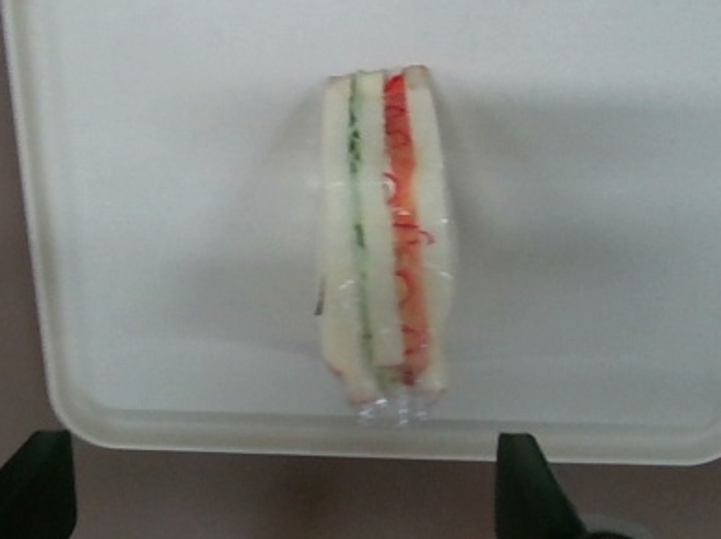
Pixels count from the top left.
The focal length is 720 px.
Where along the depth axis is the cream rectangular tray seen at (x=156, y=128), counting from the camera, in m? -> approximately 0.336 m
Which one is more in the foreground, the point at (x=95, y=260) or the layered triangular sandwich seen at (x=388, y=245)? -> the layered triangular sandwich seen at (x=388, y=245)
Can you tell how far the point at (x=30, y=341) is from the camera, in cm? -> approximately 38.4 cm
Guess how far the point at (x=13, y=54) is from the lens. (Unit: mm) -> approximately 319 mm
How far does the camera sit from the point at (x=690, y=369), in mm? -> approximately 389 mm
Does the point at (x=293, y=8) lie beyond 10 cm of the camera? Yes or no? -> yes
